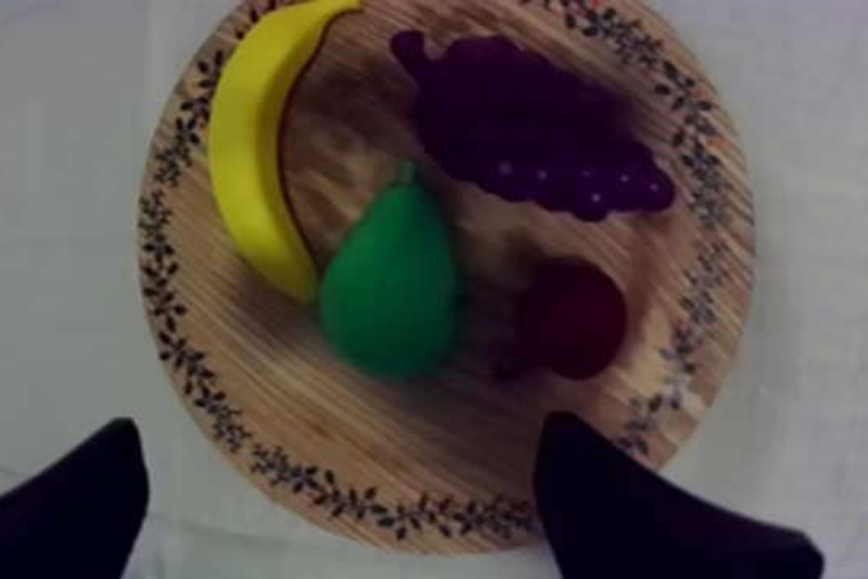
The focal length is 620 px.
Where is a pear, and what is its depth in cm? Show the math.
Position in the image: (390, 292)
Endpoints: (349, 359), (447, 227)
Span in pixels = sqrt((447 - 349)^2 + (359 - 227)^2) = 164 px
Actual span ≈ 6.7 cm
Depth = focal length * actual span / span in pixels = 620 * 6.7 / 164 = 25.3 cm
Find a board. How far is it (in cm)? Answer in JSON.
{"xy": [450, 434], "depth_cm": 29.0}
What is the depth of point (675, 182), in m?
0.242
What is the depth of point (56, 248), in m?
0.349
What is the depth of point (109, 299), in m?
0.342
